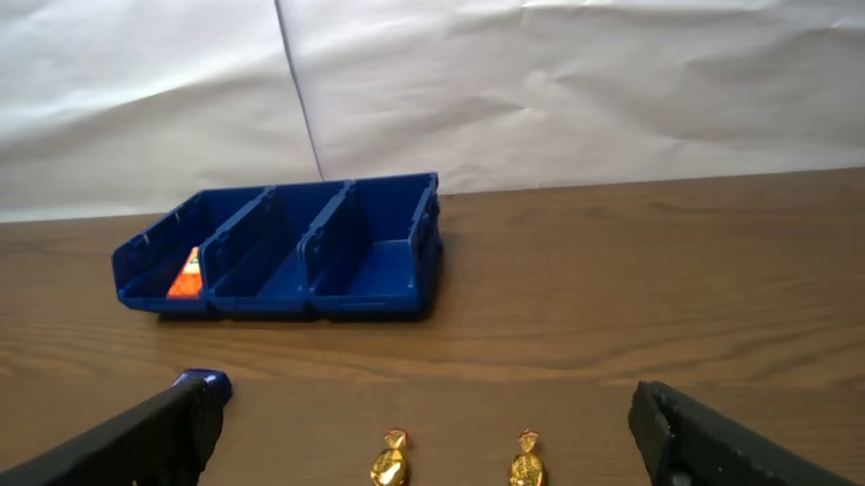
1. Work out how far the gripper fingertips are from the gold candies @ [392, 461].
Estimated at 7.6 inches.
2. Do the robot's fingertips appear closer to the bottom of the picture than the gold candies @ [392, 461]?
No.
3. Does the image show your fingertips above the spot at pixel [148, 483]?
Yes.
